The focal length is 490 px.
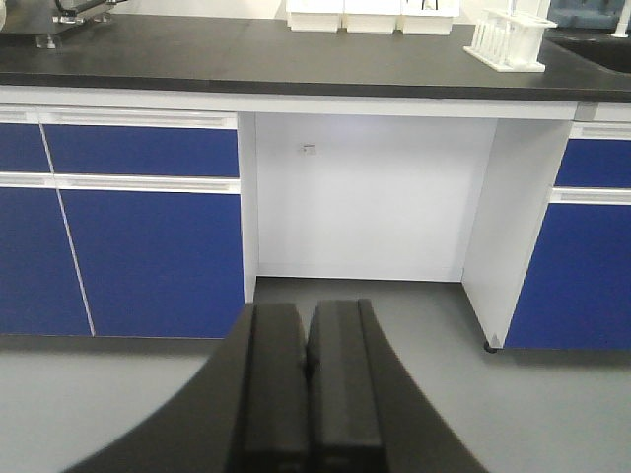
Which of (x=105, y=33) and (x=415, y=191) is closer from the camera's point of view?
(x=105, y=33)

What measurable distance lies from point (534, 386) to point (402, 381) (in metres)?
1.277

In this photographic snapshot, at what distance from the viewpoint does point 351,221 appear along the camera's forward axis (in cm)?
144.8

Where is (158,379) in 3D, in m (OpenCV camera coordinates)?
(-0.359, 0.402, 1.198)

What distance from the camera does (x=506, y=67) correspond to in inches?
40.31

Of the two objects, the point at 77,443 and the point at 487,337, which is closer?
the point at 77,443

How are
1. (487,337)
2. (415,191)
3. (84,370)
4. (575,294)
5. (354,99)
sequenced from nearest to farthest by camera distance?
(354,99), (575,294), (84,370), (487,337), (415,191)

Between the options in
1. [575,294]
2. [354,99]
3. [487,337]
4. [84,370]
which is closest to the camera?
[354,99]

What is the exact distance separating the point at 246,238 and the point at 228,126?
1.029ft

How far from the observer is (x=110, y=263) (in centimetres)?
113.8

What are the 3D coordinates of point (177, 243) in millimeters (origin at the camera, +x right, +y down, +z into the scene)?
(-290, 65, 1112)

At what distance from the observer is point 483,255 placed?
4.408 feet

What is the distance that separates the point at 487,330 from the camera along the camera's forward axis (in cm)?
129.6

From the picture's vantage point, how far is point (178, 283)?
116.6 centimetres

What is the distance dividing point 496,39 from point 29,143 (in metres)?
1.008

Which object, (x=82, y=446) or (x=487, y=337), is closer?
(x=82, y=446)

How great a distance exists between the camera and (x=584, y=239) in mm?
1073

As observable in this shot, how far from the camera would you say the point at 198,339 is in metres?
1.317

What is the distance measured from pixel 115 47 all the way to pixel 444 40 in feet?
2.678

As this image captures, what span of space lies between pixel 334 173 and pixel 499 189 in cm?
43.3

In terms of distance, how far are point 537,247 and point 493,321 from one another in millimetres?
271

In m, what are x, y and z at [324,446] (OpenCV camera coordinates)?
(0.003, 0.034, 0.072)

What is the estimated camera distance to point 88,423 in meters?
1.094
